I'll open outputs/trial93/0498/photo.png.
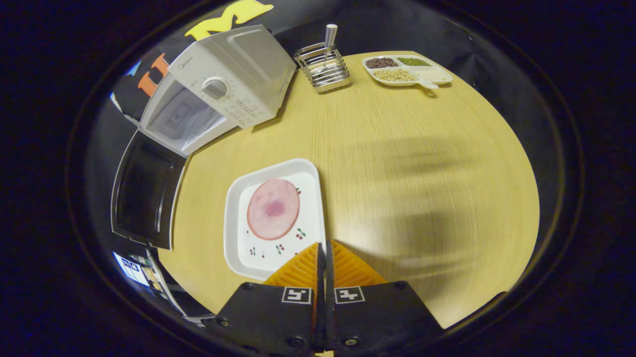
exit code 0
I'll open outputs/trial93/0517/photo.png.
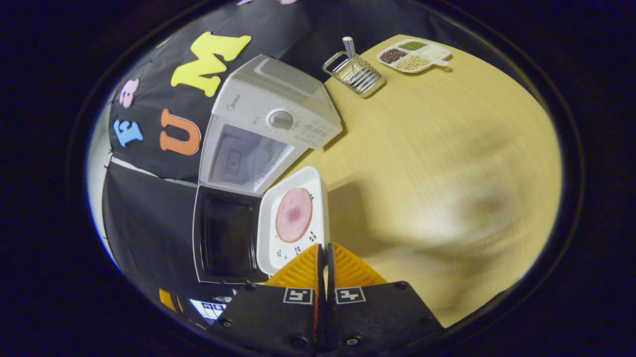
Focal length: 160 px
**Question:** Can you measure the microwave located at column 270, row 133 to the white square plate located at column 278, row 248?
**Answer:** approx 22.5cm

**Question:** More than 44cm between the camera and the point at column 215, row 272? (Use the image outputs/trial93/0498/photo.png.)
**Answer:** no

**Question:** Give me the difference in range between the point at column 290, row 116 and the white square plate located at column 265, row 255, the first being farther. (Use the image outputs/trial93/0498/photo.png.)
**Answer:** The point at column 290, row 116 sits 9.4cm further back.

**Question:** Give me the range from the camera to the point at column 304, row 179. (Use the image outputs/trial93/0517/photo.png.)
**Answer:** Depth: 21.5cm.

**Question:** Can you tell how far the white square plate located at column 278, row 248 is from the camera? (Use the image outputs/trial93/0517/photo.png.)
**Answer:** I'd estimate 21.3cm.

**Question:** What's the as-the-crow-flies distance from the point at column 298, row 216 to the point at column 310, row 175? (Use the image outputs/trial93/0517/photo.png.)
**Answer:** 6.4cm

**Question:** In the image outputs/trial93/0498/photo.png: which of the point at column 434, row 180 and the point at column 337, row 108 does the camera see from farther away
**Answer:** the point at column 337, row 108

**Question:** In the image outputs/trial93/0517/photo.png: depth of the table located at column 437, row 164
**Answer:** I'd estimate 16.4cm.

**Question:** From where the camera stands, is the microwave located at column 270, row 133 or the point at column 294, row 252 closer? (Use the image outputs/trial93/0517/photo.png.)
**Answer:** Looks like the point at column 294, row 252.

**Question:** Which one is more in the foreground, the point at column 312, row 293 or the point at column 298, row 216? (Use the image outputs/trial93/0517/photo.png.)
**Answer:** The point at column 312, row 293.

